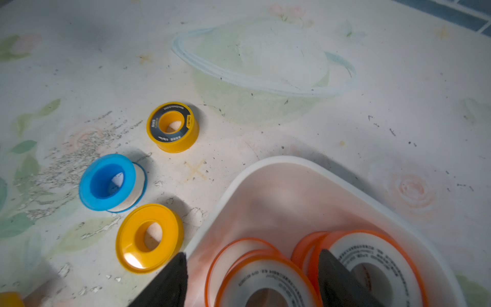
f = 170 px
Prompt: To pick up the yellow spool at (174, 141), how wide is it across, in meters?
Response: about 0.052m

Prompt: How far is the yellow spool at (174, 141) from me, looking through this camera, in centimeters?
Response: about 18.9cm

